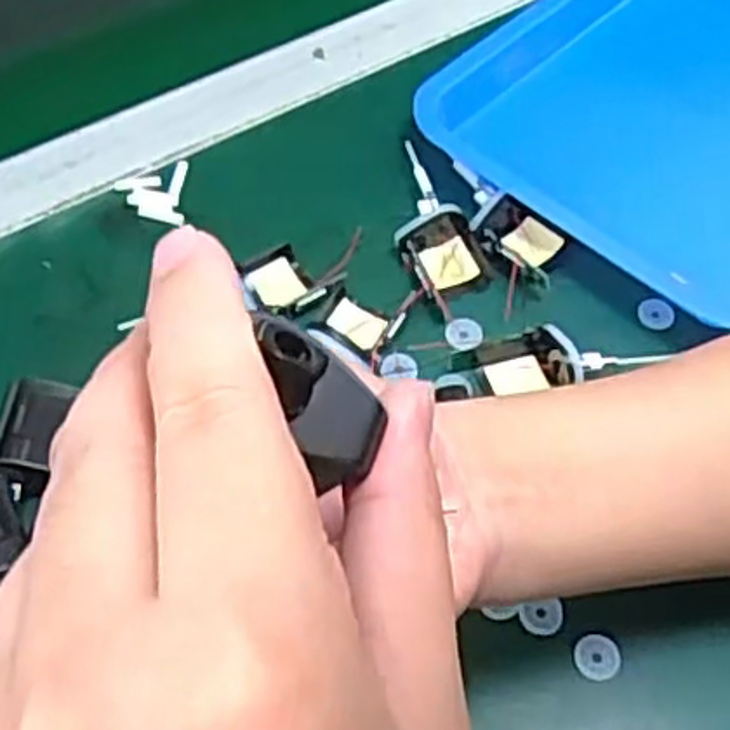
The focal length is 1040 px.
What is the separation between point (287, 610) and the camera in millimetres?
139

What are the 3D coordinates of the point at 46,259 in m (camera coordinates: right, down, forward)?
(-0.154, -0.051, 0.502)

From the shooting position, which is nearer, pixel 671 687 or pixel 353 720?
pixel 353 720

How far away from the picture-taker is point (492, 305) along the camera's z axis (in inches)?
19.76

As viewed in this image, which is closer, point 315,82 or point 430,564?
point 430,564

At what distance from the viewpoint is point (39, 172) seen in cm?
53.8

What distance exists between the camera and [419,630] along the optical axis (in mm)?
181

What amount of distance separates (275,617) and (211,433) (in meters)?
0.032

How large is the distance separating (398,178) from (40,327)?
19.5 cm

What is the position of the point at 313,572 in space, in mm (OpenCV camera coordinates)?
(-7, 28, 146)

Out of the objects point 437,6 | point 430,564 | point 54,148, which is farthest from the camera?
point 437,6

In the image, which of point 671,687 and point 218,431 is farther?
point 671,687

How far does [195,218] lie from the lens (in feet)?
1.736

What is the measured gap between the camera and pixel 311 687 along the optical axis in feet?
0.441

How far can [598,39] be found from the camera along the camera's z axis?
2.055ft

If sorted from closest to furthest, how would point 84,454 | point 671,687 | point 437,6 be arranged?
1. point 84,454
2. point 671,687
3. point 437,6

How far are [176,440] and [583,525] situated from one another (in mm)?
204

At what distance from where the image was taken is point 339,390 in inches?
7.71

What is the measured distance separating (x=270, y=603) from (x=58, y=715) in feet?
0.094

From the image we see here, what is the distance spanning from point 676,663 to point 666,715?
0.021 metres

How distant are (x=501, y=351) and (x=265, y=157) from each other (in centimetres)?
17.0

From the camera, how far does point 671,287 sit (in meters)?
0.488

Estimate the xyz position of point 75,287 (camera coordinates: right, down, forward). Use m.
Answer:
(-0.137, -0.037, 0.495)
